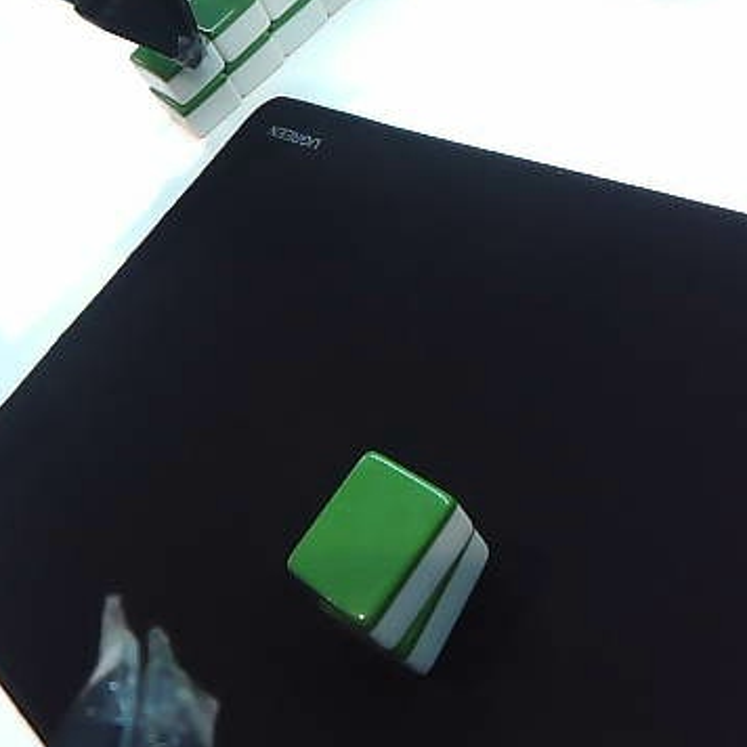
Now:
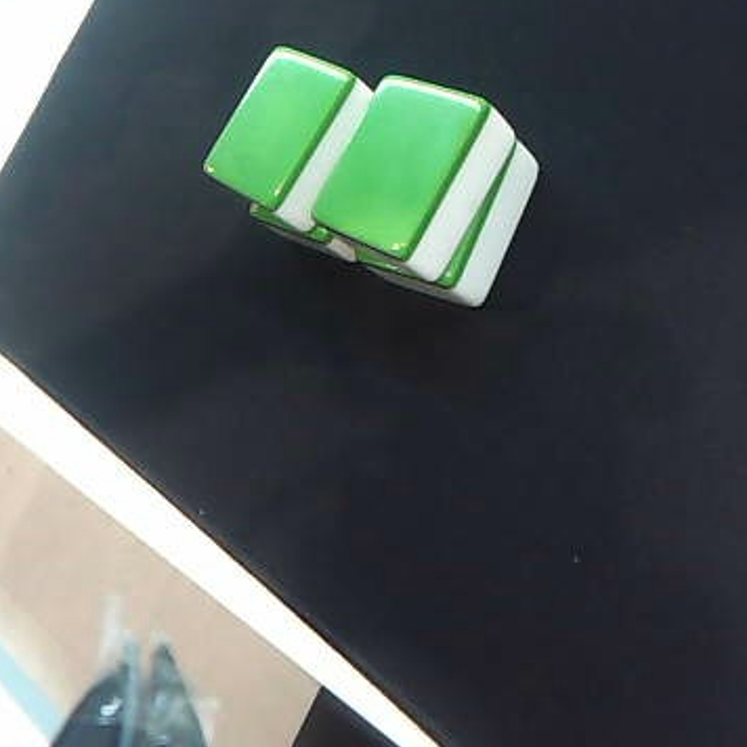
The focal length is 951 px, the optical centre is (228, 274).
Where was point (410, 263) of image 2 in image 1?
[372, 633]
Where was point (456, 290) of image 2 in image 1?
[408, 660]
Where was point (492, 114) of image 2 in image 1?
[457, 510]
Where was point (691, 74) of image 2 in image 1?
[623, 500]
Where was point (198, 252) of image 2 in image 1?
[165, 556]
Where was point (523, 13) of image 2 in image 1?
[486, 406]
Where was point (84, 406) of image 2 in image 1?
[25, 691]
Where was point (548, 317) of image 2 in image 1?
[484, 701]
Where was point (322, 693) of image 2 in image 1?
out of view
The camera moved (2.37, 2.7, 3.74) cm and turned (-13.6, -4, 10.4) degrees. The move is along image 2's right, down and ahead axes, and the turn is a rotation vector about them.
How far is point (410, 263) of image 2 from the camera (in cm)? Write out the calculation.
Match in image 1: (372, 633)
Lens distortion: small
Without the rotation = (372, 633) rotated by (13.6, 4, -10.4) degrees = (471, 361)
Shift in y = 361 - 263 = 98 px
Pixels from centre = 361 - 274 = 87 px
Depth = (focal length * move down - pixels from centre * move ahead) / shift = (951 * 2.7 - 87 * 3.74) / 98 = (2567.7 - 325.38) / 98 = 2242.32 / 98 = 22.9 cm
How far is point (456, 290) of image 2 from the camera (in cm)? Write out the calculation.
Match in image 1: (408, 660)
Lens distortion: small
Without the rotation = (408, 660) rotated by (13.6, 4, -10.4) degrees = (509, 379)
Shift in y = 379 - 290 = 89 px
Pixels from centre = 379 - 274 = 105 px
Depth = (focal length * move down - pixels from centre * move ahead) / shift = (951 * 2.7 - 105 * 3.74) / 89 = (2567.7 - 392.7) / 89 = 2175 / 89 = 24.4 cm
